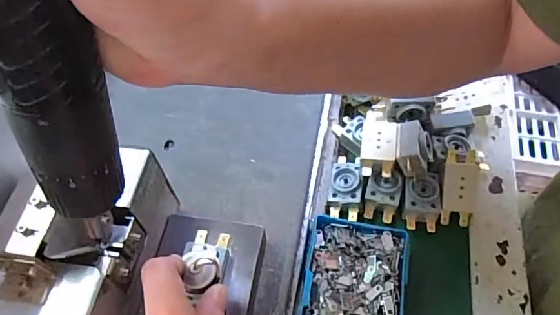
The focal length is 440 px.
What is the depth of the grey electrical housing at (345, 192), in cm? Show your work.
Edges: (344, 155), (335, 217)
Actual span ≈ 5.1 cm
Span in the image = √((344 - 335)² + (217 - 155)²) = 63 px
Depth = focal length · actual span / span in the image = 440 · 5.1 / 63 = 35.6 cm
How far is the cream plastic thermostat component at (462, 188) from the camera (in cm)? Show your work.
Edges: (470, 150), (462, 227)
Actual span ≈ 6.1 cm
Span in the image = √((470 - 462)² + (227 - 150)²) = 77 px
Depth = focal length · actual span / span in the image = 440 · 6.1 / 77 = 34.9 cm
